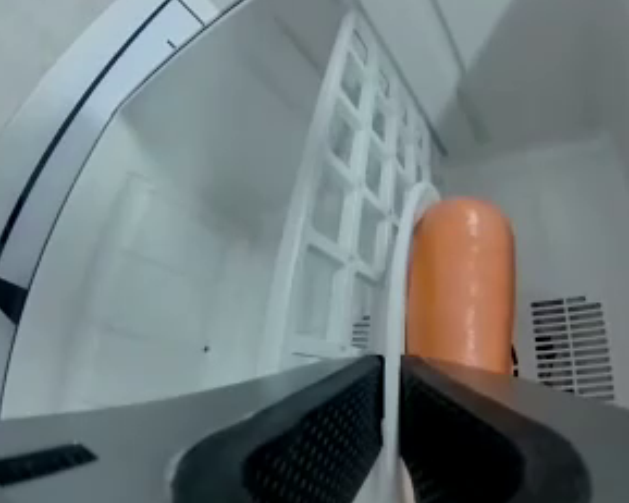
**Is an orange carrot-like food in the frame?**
yep

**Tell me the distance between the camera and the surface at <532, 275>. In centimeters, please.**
19.6 centimetres

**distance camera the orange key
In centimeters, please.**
The camera can't see the orange key from here.

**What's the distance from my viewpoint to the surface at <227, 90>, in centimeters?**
23.1 centimetres

